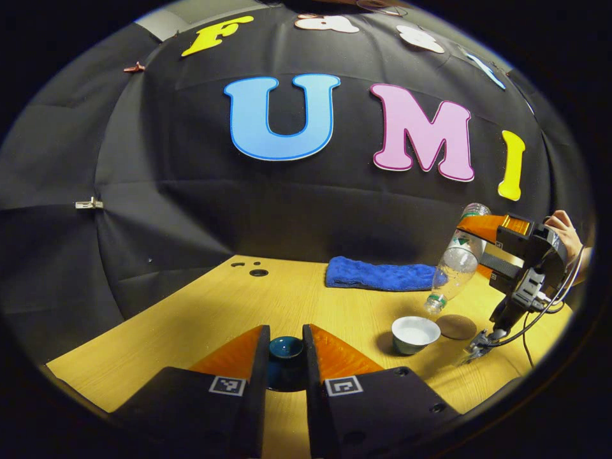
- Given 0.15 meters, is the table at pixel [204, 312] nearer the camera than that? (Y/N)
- N.
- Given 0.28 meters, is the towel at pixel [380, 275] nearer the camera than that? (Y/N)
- N.
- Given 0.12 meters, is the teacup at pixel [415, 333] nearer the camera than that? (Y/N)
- N.
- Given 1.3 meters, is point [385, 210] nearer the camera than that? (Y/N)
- Y.
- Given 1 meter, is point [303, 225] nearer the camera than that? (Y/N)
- Y.
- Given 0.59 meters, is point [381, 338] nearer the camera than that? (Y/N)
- Y.
